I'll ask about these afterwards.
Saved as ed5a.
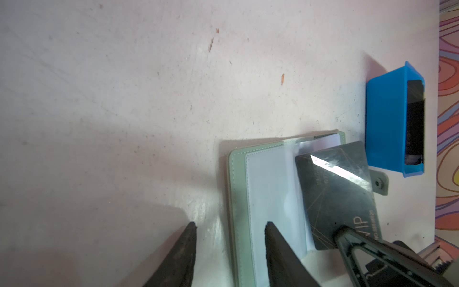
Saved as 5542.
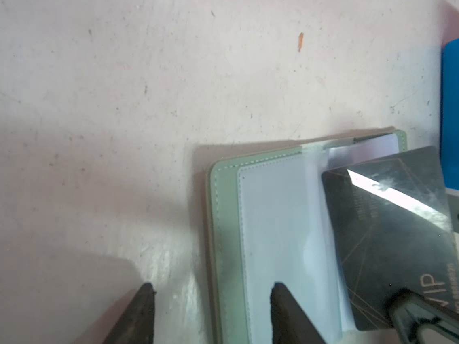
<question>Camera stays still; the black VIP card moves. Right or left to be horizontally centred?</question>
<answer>Left</answer>
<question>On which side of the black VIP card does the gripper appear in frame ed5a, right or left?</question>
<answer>Left</answer>
